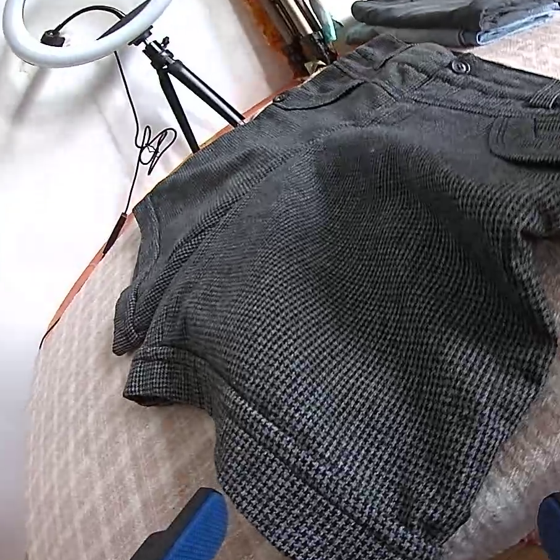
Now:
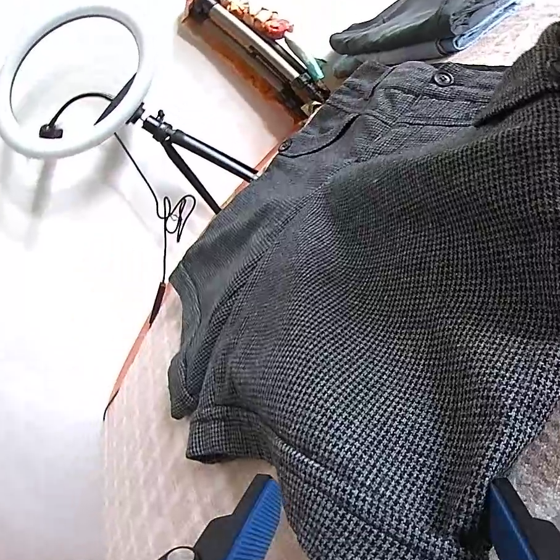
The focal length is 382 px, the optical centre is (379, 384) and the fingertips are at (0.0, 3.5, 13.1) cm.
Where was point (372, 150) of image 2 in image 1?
[372, 118]
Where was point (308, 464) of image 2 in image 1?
[266, 425]
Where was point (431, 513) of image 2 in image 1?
[388, 495]
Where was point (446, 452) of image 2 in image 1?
[406, 432]
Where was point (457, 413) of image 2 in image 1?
[421, 395]
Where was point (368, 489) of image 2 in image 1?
[327, 461]
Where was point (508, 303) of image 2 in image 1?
[483, 295]
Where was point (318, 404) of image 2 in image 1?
[284, 363]
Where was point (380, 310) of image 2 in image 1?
[351, 277]
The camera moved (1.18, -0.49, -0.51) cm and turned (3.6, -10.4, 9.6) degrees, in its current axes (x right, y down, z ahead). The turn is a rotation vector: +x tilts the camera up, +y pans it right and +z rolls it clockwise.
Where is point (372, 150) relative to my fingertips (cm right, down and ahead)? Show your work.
In image 1: (372, 118)
Lens distortion: too large to triangulate
Estimated depth ~ 23.7 cm
Right of the camera ~ -0.5 cm
Down from the camera ~ -16.8 cm
Offset = (right, down, depth) - fingertips = (-0.5, -16.8, 23.7) - (0.0, 3.5, 13.1) = (-0.5, -20.3, 10.6) cm
Between the fingers? no
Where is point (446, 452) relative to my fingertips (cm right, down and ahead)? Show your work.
In image 1: (406, 432)
Lens distortion: small
Without the rotation = (406, 432) rotated by (-3.6, 10.4, -9.6) degrees = (488, 447)
Shift in x = 488 - 446 = 42 px
Pixels from centre = 488 - 379 = 109 px
Depth = (focal length * move right - pixels from centre * move ahead) / shift = (382 * 1.18 - 109 * (-0.51)) / 42 = (450.76 - (-55.59)) / 42 = 506.35 / 42 = 12.1 cm
Right of the camera = (x - centre x) * depth / focal length = (446 - 379) * 12.1 / 382 = 2.1 cm
Down from the camera = (y - centre y) * depth / focal length = (452 - 384) * 12.1 / 382 = 2.2 cm
Offset = (right, down, depth) - fingertips = (2.1, 2.2, 12.1) - (0.0, 3.5, 13.1) = (2.1, -1.3, -1.0) cm
Between the fingers? maybe
